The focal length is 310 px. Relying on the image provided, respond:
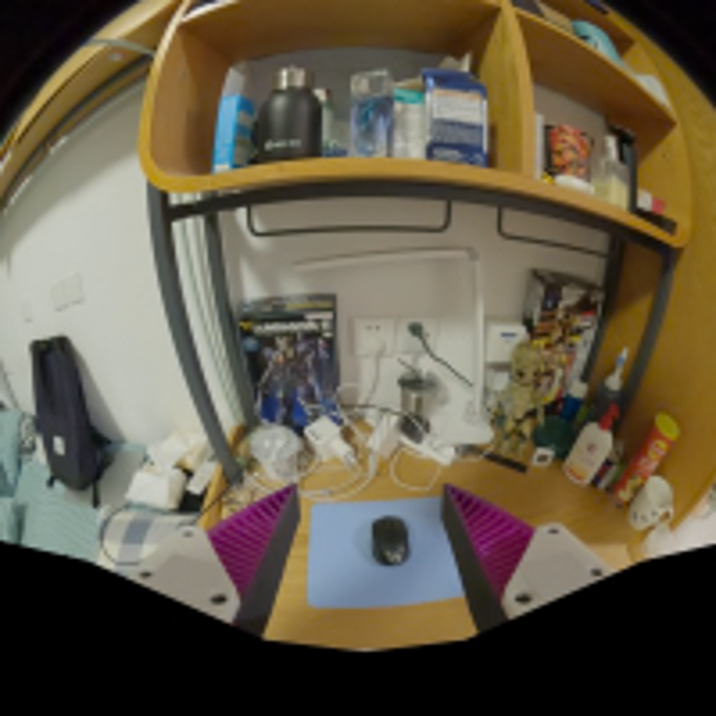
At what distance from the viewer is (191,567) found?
0.237ft

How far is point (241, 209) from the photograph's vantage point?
1.740 feet

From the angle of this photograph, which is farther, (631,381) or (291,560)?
(631,381)

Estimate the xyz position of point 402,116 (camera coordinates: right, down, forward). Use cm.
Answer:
(5.1, -29.2, 28.9)

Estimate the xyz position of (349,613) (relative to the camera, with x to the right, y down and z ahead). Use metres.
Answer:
(-0.017, 0.391, 0.358)

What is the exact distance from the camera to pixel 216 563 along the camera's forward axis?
7.8 cm

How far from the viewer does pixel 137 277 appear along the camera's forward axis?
578 mm

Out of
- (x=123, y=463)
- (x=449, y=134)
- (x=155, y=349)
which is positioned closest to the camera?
(x=449, y=134)

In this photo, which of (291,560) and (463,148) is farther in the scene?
(291,560)

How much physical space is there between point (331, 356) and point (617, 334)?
2.285 ft

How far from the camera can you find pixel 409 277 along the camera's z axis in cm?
60.8

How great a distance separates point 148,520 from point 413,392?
2.221ft

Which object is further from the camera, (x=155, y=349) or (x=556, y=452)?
(x=155, y=349)

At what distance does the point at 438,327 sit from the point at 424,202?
0.883ft

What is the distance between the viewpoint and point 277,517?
11.8cm

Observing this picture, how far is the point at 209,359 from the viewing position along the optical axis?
2.211ft

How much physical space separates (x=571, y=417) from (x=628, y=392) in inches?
6.84

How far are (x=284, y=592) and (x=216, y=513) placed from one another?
204 millimetres

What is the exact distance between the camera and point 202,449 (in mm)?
732

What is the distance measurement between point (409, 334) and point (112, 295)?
743 mm

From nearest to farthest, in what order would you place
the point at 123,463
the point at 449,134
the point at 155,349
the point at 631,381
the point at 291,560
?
1. the point at 449,134
2. the point at 291,560
3. the point at 631,381
4. the point at 155,349
5. the point at 123,463

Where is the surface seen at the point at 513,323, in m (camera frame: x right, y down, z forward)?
(0.335, -0.076, 0.615)

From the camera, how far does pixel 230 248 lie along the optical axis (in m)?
0.57
